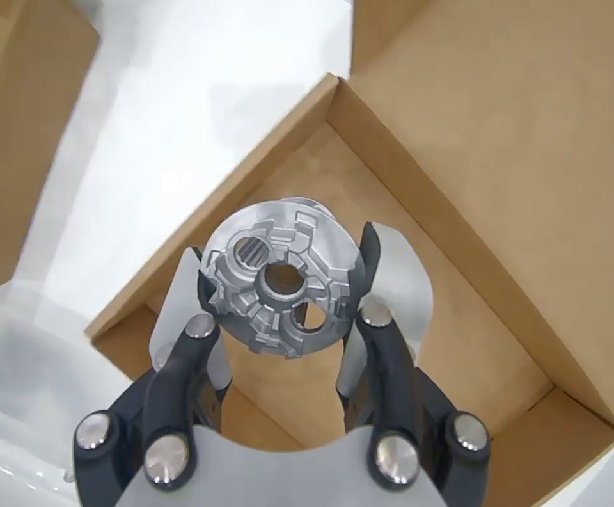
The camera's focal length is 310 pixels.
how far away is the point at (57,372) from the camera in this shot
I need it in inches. 10.3 in.
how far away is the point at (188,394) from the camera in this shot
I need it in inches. 2.8 in.
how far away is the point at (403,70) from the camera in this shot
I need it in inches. 6.0 in.
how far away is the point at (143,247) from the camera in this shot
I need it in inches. 9.5 in.
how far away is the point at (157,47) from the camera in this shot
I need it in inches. 8.2 in.
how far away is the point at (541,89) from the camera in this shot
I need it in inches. 5.9 in.
